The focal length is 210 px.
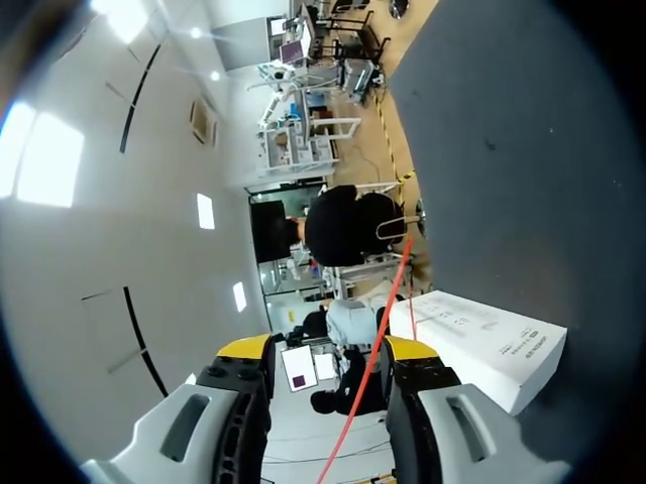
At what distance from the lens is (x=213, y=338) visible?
9.143 ft

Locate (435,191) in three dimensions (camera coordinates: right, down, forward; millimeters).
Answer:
(188, -97, 332)

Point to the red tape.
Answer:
[372, 359]

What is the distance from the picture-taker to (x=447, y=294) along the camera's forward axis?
325mm

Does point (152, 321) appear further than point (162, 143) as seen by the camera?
No

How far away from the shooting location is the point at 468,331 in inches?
7.51

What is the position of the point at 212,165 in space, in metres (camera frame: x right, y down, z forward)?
(-2.292, -1.596, 3.548)

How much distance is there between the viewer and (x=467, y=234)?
271mm

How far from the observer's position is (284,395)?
2936mm

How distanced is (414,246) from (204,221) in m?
3.20

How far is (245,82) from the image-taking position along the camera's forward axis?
373.9 cm

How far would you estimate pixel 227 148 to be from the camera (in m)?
4.09

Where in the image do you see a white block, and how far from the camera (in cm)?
(485, 344), 15.4 cm

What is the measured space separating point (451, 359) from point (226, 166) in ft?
16.67

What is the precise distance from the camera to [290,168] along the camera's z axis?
4421 mm

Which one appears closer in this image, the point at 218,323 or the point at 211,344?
the point at 211,344

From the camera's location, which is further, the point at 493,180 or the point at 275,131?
the point at 275,131

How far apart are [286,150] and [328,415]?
4.95 metres

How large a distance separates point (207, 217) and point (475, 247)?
3.88m
